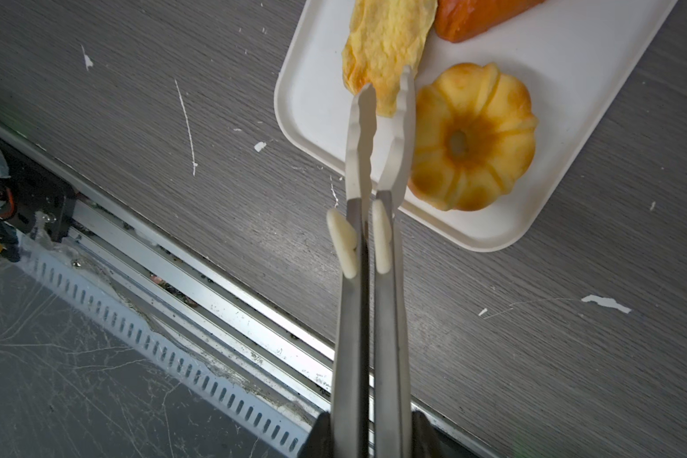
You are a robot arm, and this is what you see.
Operator: Would you agree or disagree that, from the camera's view, the bun is not on the gripper's left?
Robot: agree
Operator: Where should a robot be, right or left of the bun, to push it away from the side edge of the picture it's nearest?
Robot: right
